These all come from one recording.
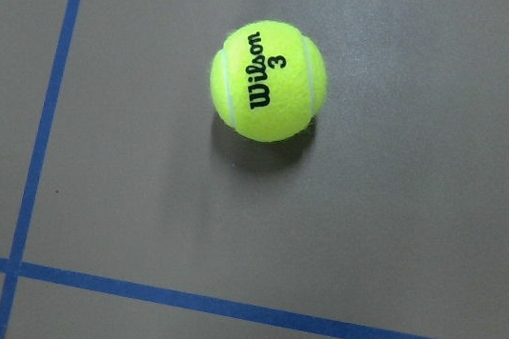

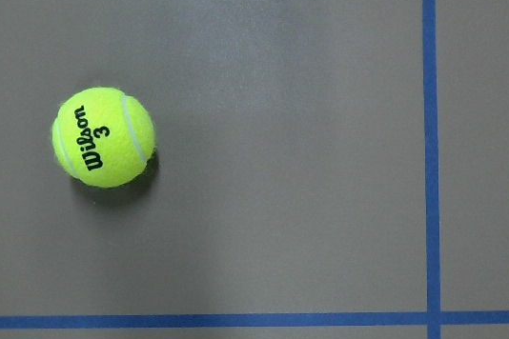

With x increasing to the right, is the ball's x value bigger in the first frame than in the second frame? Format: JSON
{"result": "yes"}
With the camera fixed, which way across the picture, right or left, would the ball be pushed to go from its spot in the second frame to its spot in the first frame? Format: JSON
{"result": "right"}
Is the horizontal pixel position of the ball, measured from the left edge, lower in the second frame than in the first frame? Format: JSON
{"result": "yes"}
